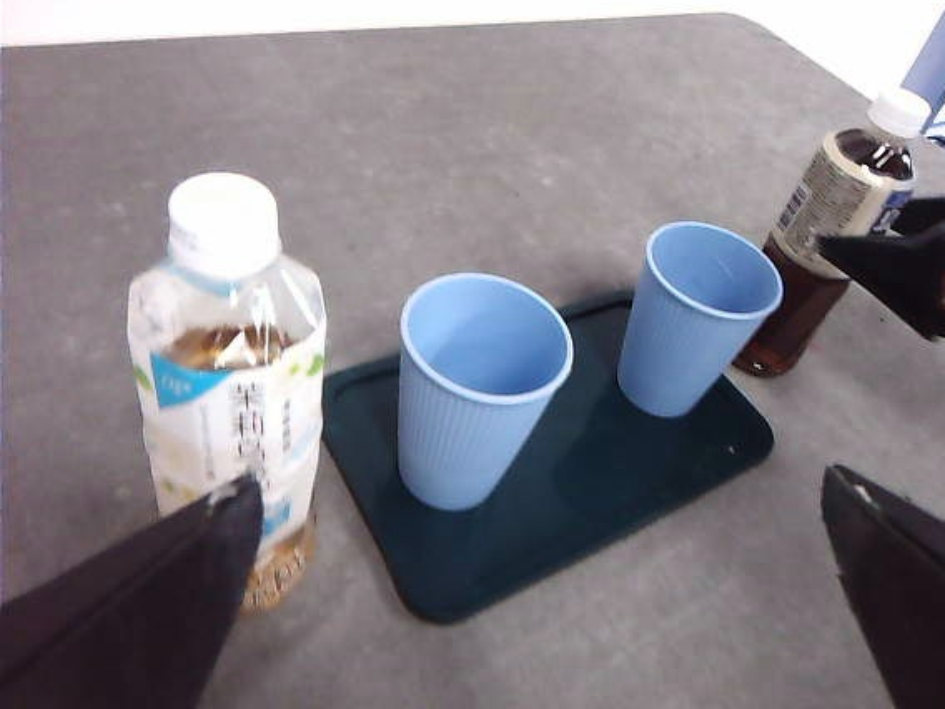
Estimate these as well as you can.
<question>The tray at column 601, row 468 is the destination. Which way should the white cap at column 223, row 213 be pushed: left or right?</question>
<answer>right</answer>
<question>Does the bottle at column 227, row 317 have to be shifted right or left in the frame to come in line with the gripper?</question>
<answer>right</answer>
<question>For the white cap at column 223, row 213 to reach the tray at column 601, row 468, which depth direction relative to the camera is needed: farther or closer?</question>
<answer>farther</answer>
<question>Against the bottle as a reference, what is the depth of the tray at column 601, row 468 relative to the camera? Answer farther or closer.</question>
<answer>farther</answer>
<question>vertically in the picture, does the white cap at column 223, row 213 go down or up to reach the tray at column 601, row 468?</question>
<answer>down</answer>
